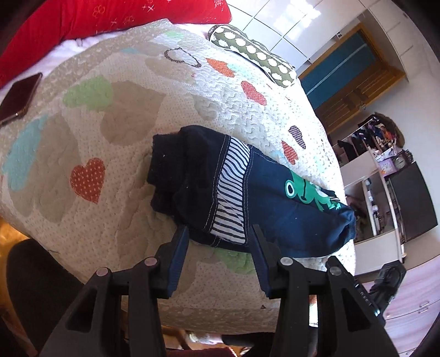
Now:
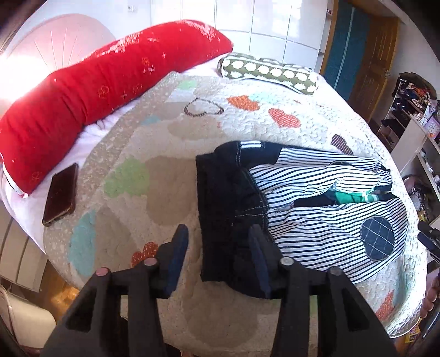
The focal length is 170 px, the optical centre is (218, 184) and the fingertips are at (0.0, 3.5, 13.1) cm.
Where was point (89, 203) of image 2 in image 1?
[43, 109]
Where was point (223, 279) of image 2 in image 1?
[166, 211]
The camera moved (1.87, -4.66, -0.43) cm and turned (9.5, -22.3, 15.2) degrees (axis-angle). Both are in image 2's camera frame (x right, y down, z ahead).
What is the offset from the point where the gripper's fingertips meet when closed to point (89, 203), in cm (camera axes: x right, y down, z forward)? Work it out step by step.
Same point in image 1: (43, 109)
Lens distortion: too large to triangulate
Depth by eye ~ 21.1 cm
Right of the camera ~ -20.7 cm
Down from the camera ~ 3.0 cm
Offset = (right, down, depth) - fingertips = (-20.7, 3.0, 21.1) - (0.0, 3.5, 13.1) = (-20.7, -0.5, 8.0) cm
Would the fingertips close on that exact spot? no
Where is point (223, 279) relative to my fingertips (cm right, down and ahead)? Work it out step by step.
Same point in image 1: (166, 211)
Lens distortion: too large to triangulate
Depth by eye ~ 16.6 cm
Right of the camera ~ 0.5 cm
Down from the camera ~ 10.6 cm
Offset = (right, down, depth) - fingertips = (0.5, 10.6, 16.6) - (0.0, 3.5, 13.1) = (0.5, 7.1, 3.5) cm
Would the fingertips close on that exact spot? no
